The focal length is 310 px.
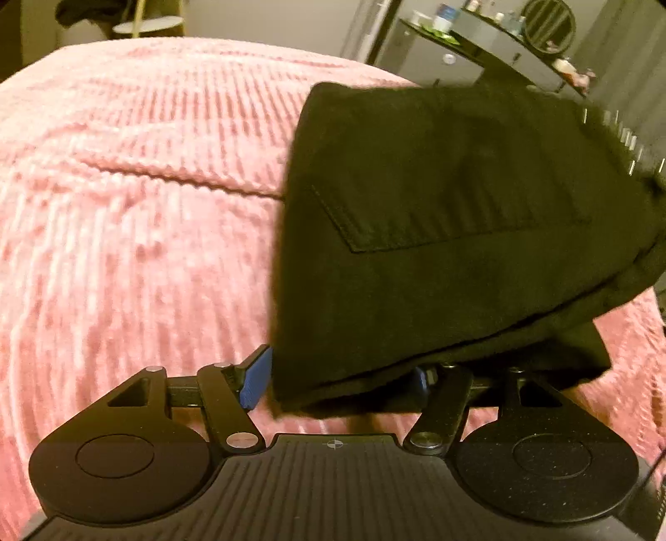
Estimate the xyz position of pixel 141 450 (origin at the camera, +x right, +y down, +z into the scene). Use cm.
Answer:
(-4.1, 3.7, 5.1)

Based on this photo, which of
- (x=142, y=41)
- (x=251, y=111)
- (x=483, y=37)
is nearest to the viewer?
(x=251, y=111)

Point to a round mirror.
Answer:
(545,25)

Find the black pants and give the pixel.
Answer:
(437, 216)

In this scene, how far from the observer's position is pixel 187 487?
45 millimetres

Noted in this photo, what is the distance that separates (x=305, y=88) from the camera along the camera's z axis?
35.8 centimetres

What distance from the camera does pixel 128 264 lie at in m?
0.175

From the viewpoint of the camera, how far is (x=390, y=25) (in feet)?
3.936

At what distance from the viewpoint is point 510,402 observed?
72mm

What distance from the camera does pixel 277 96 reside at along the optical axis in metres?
0.327

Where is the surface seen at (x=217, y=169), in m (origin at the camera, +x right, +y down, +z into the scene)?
(-0.093, -0.090, 0.238)

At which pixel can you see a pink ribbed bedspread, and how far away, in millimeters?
[137,216], 195 millimeters

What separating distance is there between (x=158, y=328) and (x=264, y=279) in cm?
7.5

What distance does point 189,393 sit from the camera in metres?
0.089

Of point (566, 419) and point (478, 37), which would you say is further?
point (478, 37)

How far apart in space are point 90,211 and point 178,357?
0.140 meters

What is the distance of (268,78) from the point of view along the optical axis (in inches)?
13.74

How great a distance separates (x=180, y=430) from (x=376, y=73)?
0.576 metres

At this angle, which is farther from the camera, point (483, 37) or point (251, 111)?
point (483, 37)

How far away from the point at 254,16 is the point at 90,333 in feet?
6.304
